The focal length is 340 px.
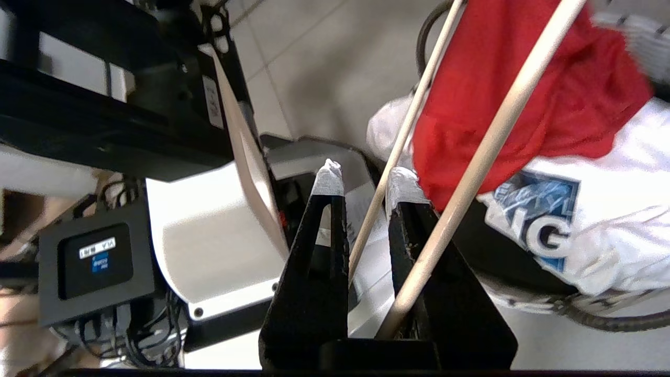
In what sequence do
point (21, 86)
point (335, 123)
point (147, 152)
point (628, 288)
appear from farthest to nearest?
point (335, 123) → point (628, 288) → point (147, 152) → point (21, 86)

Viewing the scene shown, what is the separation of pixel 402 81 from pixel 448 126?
0.557 meters

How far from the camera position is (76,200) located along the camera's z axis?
1387 mm

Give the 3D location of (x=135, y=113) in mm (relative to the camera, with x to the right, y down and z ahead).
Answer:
(-104, -39, 174)

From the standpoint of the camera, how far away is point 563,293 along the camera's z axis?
393 millimetres

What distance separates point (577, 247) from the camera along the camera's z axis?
37.0 cm

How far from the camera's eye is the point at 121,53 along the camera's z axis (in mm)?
222

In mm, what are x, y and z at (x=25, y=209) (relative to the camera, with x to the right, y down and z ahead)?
(-1422, 94, 1530)

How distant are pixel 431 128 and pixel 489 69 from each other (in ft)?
0.298

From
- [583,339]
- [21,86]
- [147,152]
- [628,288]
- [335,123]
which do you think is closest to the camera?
[21,86]

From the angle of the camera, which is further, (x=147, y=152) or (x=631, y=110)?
(x=631, y=110)

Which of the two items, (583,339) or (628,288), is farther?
(583,339)

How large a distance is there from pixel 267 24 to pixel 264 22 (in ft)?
0.066

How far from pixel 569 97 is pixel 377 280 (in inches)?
15.25

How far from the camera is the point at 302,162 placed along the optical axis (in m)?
0.715

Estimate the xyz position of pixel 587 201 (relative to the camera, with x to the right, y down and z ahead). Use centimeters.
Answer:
(28.3, 1.4, 38.0)

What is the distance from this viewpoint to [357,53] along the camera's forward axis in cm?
102.7

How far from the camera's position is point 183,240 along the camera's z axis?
0.821ft

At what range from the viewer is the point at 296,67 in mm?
1159

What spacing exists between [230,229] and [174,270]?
0.264 ft

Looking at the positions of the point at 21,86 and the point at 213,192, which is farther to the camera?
the point at 213,192

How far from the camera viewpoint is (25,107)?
14.1cm

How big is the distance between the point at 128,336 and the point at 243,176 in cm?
30.9
